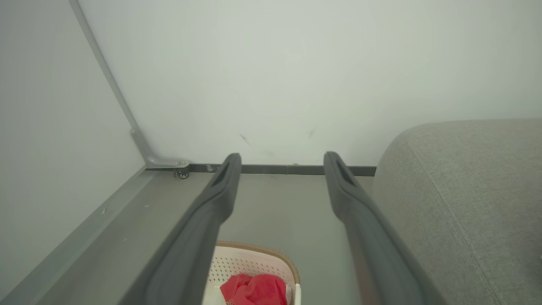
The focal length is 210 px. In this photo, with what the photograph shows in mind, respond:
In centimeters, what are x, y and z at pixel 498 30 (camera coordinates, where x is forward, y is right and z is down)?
(49.4, 57.3, -35.4)

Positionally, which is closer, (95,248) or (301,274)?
(301,274)

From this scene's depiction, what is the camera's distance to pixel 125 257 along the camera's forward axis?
27.66 inches

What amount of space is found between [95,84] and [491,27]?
126.6 cm

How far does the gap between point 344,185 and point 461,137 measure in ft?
1.36

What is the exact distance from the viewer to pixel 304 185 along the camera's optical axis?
2.853 feet

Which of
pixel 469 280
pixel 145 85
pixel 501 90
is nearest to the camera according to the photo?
pixel 469 280

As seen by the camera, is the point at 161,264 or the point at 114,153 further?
the point at 114,153

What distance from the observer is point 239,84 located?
2.449ft

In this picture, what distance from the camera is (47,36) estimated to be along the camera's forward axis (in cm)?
62.0

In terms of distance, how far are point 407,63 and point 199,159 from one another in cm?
87.8

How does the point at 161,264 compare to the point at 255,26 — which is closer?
the point at 161,264

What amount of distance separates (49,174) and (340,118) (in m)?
0.97

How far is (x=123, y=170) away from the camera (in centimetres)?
89.3

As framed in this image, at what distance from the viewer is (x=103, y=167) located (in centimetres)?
80.8

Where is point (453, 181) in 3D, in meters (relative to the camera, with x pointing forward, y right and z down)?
(0.304, 0.266, 0.018)

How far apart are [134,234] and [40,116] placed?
0.48 metres

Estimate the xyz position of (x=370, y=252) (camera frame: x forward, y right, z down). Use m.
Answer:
(0.067, 0.031, 0.026)

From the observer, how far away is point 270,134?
83.9 cm

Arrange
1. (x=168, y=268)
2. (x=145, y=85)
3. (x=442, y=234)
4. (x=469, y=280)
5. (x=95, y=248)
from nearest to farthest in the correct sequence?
(x=168, y=268), (x=469, y=280), (x=442, y=234), (x=95, y=248), (x=145, y=85)

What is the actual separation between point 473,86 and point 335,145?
1.419 ft

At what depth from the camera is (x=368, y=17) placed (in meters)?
0.55

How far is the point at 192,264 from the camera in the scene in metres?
0.07
